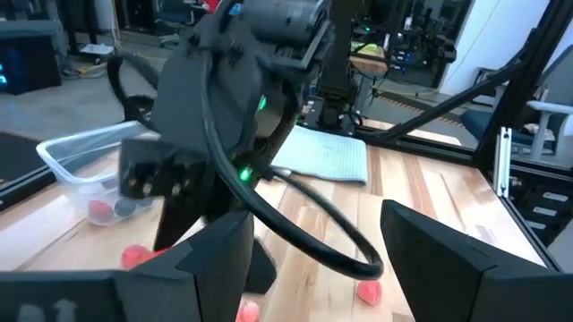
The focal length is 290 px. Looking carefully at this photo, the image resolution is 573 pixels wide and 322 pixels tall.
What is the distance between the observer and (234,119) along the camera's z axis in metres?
0.158

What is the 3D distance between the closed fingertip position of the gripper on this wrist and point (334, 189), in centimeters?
41.2

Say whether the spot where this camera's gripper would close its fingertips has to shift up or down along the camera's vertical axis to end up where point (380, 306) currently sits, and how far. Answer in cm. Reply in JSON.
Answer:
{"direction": "down", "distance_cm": 14.1}

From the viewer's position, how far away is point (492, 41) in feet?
14.289

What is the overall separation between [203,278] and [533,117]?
92.97 inches

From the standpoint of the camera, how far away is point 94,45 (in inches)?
158.77

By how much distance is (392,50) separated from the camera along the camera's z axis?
224.3 centimetres

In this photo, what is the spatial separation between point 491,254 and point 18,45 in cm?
394.9

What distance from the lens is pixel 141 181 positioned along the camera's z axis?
0.657ft

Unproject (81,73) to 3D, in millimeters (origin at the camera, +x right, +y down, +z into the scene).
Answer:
(-2480, -1081, 3428)

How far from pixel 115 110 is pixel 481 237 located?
10.354 feet

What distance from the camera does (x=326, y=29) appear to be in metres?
0.220

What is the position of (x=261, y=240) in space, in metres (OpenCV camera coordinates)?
(-0.037, 0.101, 0.385)

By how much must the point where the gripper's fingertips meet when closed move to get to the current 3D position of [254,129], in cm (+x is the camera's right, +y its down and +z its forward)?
(-3.0, -3.9, 5.6)

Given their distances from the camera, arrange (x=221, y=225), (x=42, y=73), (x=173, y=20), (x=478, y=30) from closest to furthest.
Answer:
(x=221, y=225), (x=42, y=73), (x=478, y=30), (x=173, y=20)

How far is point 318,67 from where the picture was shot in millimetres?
209

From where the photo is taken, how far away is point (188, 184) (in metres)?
0.212

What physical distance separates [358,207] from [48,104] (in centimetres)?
333.9

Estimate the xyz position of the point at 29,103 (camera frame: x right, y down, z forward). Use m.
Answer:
(-2.418, -0.567, 2.673)

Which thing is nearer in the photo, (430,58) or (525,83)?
(525,83)

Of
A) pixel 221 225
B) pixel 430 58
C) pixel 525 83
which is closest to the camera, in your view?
pixel 221 225

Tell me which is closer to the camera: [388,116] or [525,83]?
[525,83]

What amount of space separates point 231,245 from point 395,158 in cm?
63.7

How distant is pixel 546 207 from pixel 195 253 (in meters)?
0.867

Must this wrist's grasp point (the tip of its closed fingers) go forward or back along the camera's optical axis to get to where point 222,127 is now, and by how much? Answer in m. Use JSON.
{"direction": "forward", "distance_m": 0.050}

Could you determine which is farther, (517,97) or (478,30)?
(478,30)

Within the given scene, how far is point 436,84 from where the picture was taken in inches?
191.48
